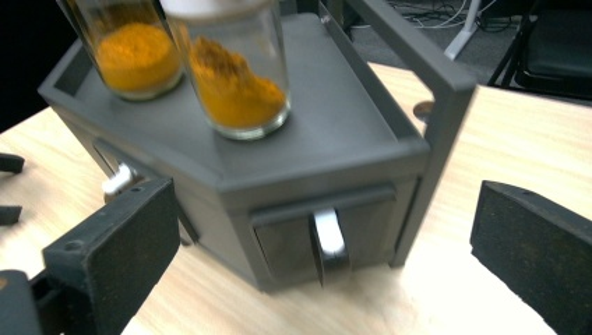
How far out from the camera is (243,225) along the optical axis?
176mm

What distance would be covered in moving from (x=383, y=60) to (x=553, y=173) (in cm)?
186.0

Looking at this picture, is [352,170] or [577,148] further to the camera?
[577,148]

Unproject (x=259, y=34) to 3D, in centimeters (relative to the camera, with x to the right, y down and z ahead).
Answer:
(-2.1, -7.6, 17.2)

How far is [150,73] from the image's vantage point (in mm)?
242

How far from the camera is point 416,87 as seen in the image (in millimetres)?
440

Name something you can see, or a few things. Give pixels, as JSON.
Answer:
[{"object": "white handle", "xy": [328, 237]}]

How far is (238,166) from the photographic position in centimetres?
19.8

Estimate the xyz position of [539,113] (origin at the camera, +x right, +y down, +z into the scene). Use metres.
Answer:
(0.305, -0.067, 0.376)

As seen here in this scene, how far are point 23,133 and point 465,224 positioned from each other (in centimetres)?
59.7

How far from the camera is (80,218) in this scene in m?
0.327

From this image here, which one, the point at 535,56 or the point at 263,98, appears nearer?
the point at 263,98

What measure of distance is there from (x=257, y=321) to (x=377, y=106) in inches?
7.54

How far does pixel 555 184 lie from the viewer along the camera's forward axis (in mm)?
303

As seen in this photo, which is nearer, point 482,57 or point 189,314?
point 189,314

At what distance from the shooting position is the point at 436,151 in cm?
16.3

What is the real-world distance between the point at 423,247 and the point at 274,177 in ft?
0.599

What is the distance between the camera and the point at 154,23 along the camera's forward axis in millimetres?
234
